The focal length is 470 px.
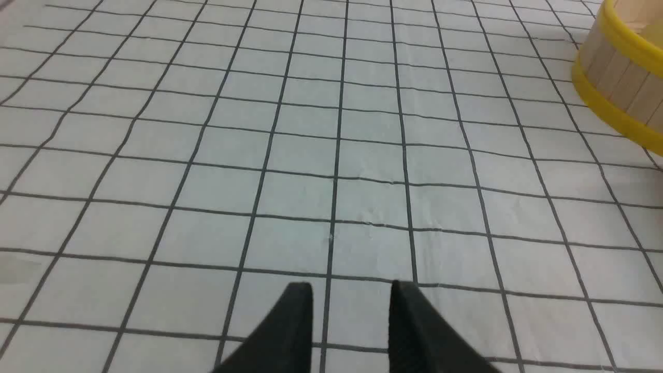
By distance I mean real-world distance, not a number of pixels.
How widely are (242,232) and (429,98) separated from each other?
0.207m

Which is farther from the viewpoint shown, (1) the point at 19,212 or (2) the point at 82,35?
(2) the point at 82,35

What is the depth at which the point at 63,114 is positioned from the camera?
339mm

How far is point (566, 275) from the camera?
0.273 metres

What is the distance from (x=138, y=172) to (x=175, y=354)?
132mm

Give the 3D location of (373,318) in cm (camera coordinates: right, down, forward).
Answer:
(2.0, 6.5, 24.2)

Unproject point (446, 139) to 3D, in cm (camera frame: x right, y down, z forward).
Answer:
(8.5, -4.0, 35.5)

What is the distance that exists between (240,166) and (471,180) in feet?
0.519

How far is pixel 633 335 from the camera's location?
24.8 cm

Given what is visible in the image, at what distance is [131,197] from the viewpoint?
28.8 cm

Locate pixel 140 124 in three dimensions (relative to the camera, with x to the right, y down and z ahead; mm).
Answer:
(-139, -49, 338)

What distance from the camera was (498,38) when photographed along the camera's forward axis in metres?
0.486

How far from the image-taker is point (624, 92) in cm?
37.1

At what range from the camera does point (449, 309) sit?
9.83 inches

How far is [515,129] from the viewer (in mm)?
373

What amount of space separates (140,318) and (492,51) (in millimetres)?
397

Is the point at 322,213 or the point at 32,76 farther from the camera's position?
the point at 32,76

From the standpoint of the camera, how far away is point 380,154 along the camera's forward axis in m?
0.335

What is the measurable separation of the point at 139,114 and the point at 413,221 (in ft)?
0.703

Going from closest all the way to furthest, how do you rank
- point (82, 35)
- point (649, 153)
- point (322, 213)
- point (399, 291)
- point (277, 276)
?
point (399, 291) → point (277, 276) → point (322, 213) → point (649, 153) → point (82, 35)

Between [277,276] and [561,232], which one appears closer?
[277,276]

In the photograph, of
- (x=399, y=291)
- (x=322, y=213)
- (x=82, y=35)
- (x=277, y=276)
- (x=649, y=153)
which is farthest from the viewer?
(x=82, y=35)

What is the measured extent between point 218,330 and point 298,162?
13.1cm
